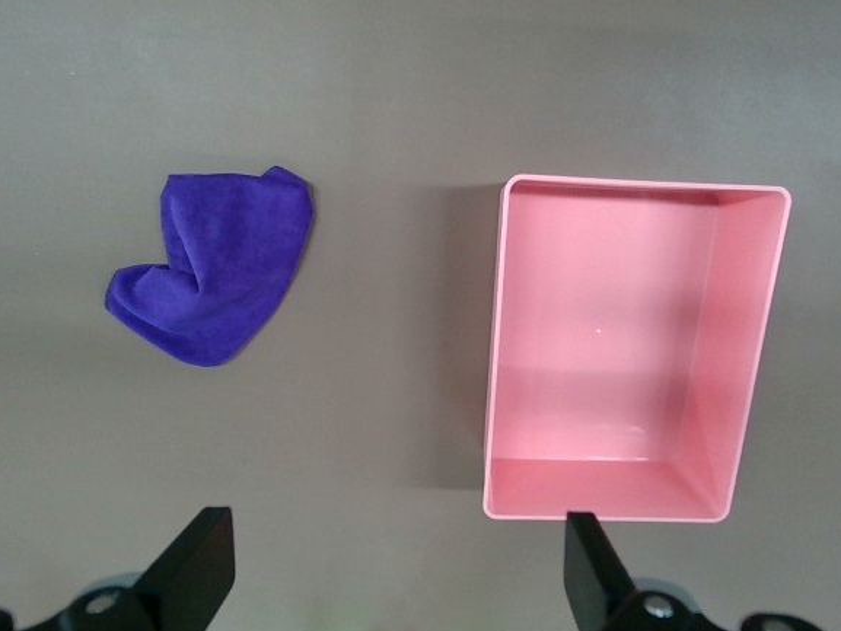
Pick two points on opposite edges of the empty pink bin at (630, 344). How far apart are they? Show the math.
Actual size ~ 32.5 cm
Opposite edges: (625, 518), (646, 182)
Size in pixels = sqrt((646 - 625)**2 + (518 - 182)**2) = 337 px
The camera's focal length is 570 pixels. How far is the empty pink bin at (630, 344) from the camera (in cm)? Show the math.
Depth = focal length * actual size / size in pixels = 570 * 32.5 / 337 = 55.0 cm
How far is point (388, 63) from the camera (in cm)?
52.3
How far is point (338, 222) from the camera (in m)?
0.560
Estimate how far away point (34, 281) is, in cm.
56.9
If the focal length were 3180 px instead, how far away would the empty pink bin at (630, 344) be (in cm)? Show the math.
Depth = focal length * actual size / size in pixels = 3180 * 32.5 / 337 = 306.7 cm
